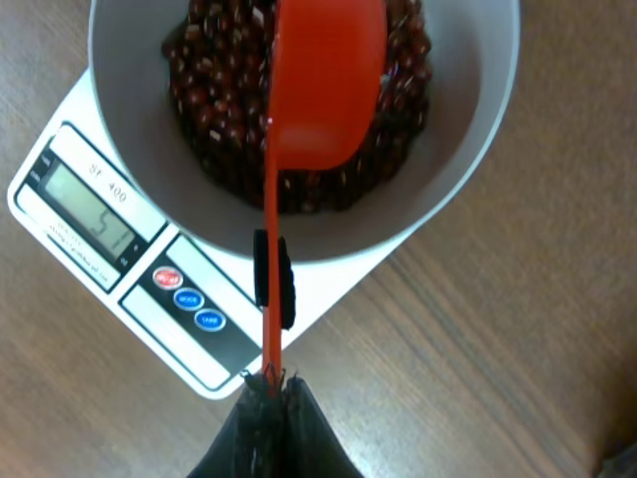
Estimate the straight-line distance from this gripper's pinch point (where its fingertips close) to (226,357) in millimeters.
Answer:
124

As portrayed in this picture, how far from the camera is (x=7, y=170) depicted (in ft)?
0.71

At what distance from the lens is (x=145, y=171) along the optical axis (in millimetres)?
142

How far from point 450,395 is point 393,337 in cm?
4.2

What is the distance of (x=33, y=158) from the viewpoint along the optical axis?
0.20 meters

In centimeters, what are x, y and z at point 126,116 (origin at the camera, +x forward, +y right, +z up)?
(14.6, -6.8, 4.3)

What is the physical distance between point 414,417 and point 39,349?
21.4 cm

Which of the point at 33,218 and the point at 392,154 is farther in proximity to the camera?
the point at 33,218

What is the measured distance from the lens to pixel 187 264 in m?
0.20

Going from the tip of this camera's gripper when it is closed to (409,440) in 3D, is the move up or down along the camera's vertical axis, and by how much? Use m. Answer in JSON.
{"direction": "down", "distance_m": 0.072}

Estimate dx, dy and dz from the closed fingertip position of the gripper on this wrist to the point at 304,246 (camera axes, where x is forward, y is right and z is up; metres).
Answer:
(0.048, 0.004, 0.032)

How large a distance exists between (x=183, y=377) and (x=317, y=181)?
0.13 meters

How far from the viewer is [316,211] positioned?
0.17 metres

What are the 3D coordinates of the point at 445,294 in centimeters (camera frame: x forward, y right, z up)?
(21.8, 6.2, -2.7)

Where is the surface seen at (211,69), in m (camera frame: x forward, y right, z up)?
(0.155, -0.039, 0.062)

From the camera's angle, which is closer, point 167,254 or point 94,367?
point 167,254

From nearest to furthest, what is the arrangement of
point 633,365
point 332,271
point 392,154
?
point 392,154
point 332,271
point 633,365

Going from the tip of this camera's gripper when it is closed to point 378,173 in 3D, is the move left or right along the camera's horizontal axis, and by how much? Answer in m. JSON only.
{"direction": "right", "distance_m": 0.031}

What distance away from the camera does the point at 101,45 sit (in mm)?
134

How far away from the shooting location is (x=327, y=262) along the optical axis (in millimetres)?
133

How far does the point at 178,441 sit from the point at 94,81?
20.0 cm

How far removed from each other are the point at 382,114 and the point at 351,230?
0.149ft

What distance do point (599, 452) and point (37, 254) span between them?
1.027 feet

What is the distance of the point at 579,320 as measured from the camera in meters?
0.22

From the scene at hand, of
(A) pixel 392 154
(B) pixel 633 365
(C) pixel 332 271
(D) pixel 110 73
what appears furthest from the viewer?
(B) pixel 633 365

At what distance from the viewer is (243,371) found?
21.0 centimetres

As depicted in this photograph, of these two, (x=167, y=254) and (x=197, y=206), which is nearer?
(x=197, y=206)
